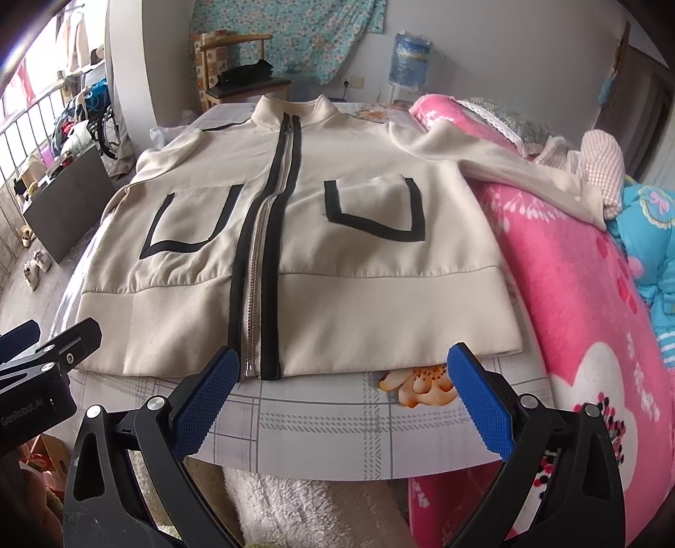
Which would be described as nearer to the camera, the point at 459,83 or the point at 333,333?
the point at 333,333

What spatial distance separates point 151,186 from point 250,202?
0.665 ft

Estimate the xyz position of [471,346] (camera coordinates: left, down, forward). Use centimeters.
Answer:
(-10.7, 5.9, 19.5)

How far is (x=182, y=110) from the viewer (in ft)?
4.082

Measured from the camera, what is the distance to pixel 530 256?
0.274 meters

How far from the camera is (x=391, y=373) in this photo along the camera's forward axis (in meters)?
0.200

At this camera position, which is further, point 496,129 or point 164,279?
point 496,129

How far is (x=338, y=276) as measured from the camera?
23.3 centimetres

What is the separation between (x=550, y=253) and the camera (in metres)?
0.258

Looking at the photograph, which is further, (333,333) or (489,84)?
(489,84)

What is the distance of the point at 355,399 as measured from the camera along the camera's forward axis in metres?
0.185

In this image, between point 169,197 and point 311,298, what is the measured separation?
0.273 metres

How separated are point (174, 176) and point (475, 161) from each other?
1.656 ft

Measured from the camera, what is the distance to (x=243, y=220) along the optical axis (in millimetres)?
244

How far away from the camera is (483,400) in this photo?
72 millimetres

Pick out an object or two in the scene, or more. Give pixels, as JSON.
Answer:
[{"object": "pink quilt", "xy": [569, 274]}]

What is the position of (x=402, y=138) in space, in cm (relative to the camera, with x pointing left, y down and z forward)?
(-10.9, -26.3, 43.5)

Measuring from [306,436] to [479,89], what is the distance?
232.1 centimetres
